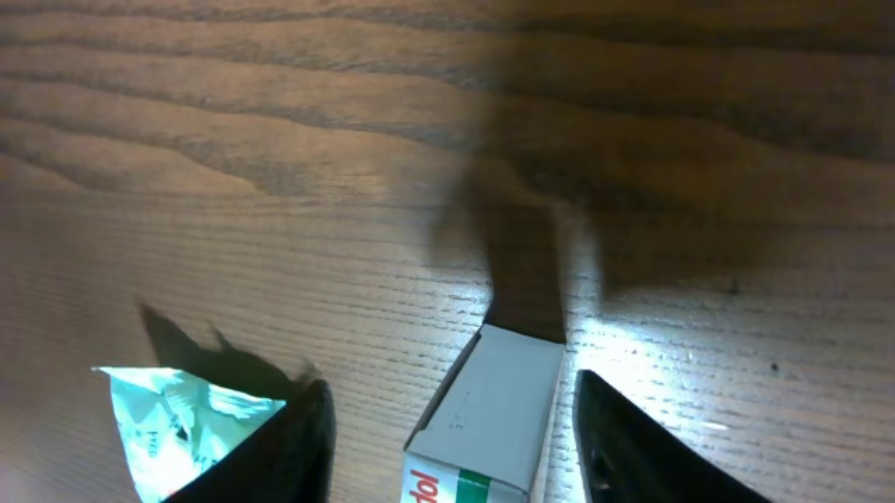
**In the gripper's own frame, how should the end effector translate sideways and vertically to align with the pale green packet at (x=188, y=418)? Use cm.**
Left by 8.8 centimetres, then down by 4.7 centimetres

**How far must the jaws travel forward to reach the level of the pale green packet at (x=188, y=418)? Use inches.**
1.8 inches

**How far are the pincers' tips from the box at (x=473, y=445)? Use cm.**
1.4 centimetres

